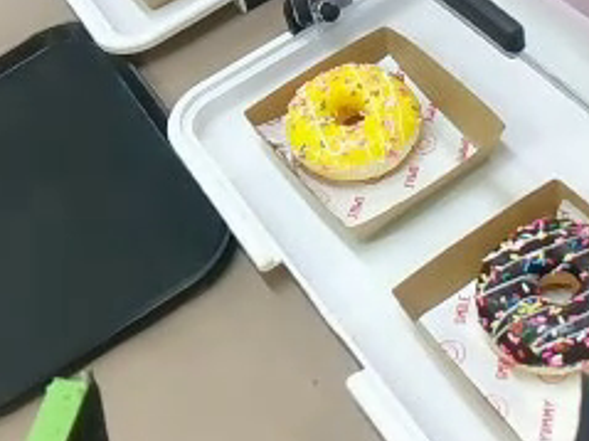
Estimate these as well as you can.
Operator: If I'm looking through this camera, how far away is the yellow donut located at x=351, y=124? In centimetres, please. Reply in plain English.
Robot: The depth of the yellow donut located at x=351, y=124 is 61.7 centimetres.
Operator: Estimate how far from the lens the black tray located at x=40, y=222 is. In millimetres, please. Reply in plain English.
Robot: The black tray located at x=40, y=222 has a depth from the camera of 658 millimetres.
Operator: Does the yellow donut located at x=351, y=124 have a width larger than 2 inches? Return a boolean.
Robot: true
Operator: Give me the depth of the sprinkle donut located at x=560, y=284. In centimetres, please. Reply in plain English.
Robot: From where the picture was taken, the sprinkle donut located at x=560, y=284 is about 47.7 centimetres away.
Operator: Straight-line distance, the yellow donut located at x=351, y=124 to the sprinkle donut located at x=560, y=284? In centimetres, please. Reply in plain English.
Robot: Taking depth into account, the yellow donut located at x=351, y=124 and the sprinkle donut located at x=560, y=284 are 19.9 centimetres apart.
